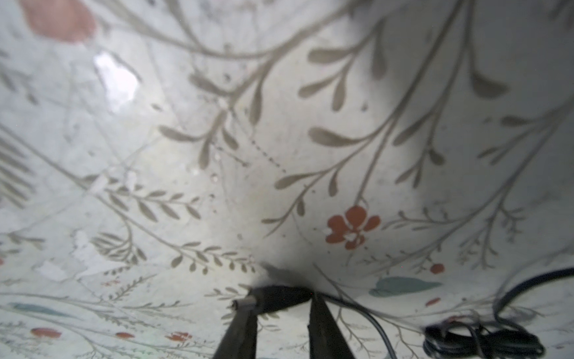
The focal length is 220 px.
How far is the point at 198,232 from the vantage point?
6.8cm

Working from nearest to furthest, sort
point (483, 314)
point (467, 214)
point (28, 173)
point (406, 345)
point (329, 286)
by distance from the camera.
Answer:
point (28, 173), point (467, 214), point (329, 286), point (483, 314), point (406, 345)

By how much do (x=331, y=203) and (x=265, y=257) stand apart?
3.1cm

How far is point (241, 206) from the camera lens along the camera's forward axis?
0.063m

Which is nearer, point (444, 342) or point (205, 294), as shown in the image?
point (205, 294)

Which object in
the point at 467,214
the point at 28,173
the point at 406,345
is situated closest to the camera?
the point at 28,173

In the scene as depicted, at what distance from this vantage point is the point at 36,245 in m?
0.065

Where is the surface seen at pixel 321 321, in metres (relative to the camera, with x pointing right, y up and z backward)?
(0.012, -0.046, -0.077)

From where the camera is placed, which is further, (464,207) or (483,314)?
(483,314)

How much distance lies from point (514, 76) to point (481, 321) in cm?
14.7

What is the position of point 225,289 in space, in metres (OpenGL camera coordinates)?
(-0.025, -0.041, -0.089)

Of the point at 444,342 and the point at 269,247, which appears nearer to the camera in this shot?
the point at 269,247

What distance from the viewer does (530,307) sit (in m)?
0.125

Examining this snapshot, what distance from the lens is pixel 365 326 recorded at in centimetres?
12.4

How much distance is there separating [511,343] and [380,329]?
0.254 ft

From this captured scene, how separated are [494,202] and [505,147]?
21mm

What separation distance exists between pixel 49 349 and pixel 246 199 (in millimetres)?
142

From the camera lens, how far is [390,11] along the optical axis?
0.127 feet

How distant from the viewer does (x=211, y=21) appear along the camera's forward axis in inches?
1.47

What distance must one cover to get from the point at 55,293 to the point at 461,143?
142 mm

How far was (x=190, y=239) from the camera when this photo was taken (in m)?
0.069

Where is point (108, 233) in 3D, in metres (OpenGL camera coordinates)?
(-0.053, -0.015, -0.065)

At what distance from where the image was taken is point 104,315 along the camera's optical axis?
3.69 inches
